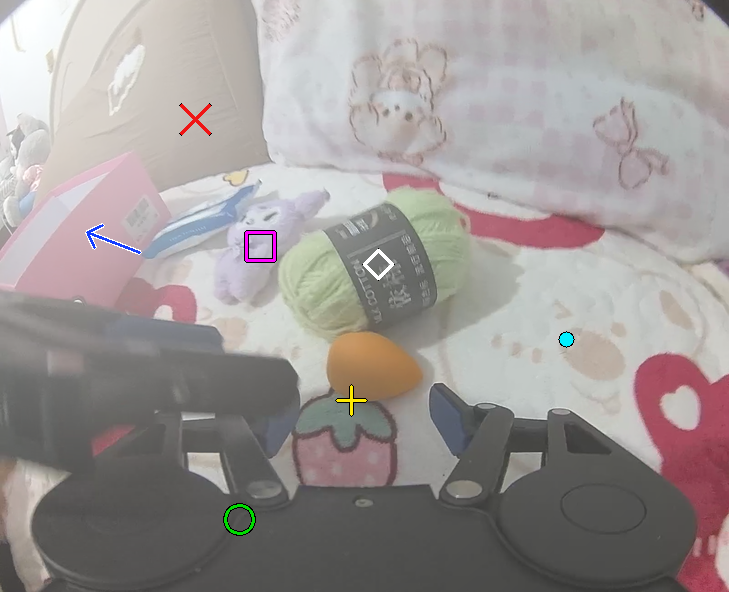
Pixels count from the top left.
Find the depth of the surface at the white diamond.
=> Roughly 16.6 cm
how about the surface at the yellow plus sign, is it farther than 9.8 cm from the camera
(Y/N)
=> Y
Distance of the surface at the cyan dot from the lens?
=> Roughly 18.5 cm
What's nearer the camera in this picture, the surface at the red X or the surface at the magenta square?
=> The surface at the magenta square
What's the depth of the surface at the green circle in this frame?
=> Roughly 5.0 cm
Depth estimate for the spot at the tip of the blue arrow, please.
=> Roughly 23.9 cm
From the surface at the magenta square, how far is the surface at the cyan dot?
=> Roughly 21.9 cm
